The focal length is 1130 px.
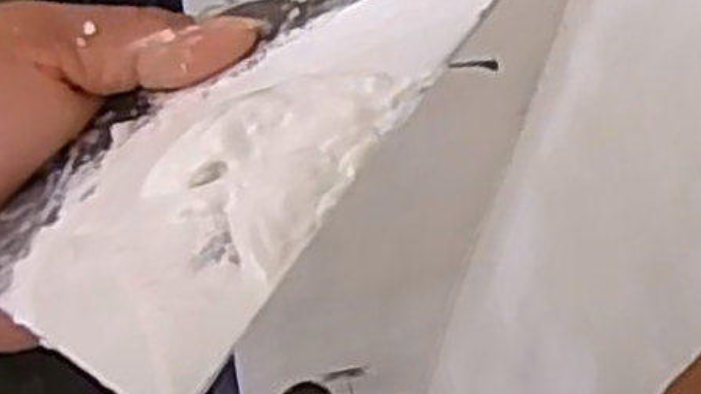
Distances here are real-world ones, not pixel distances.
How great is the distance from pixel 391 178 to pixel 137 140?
1381 mm

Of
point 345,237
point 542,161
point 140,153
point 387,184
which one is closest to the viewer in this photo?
point 140,153

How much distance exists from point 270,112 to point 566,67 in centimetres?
104.8

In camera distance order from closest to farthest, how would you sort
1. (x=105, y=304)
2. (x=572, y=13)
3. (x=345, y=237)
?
(x=105, y=304) → (x=572, y=13) → (x=345, y=237)

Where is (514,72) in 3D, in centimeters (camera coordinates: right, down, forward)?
(19.7, -15.0, 136.5)

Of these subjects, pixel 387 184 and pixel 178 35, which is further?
pixel 387 184

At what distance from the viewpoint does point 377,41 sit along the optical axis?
0.29 meters

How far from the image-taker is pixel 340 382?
242.0 centimetres

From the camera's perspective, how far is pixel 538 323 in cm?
155.8

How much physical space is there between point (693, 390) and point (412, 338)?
169.5cm

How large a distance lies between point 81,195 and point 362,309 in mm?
1794

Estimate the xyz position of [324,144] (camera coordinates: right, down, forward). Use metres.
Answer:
(-0.006, -0.012, 0.246)

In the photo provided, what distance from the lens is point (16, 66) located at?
0.28m

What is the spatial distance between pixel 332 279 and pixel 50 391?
1.67m

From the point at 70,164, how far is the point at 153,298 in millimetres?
71

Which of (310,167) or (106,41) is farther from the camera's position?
(106,41)

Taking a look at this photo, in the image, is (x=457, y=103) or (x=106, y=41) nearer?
(x=106, y=41)

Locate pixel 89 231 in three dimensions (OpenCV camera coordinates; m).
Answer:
(-0.061, 0.008, 0.262)

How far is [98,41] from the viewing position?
0.944ft

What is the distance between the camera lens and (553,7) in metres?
1.24

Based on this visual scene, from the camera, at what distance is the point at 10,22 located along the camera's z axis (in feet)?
0.93

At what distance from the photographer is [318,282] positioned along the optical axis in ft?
6.55

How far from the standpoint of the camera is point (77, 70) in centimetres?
28.8
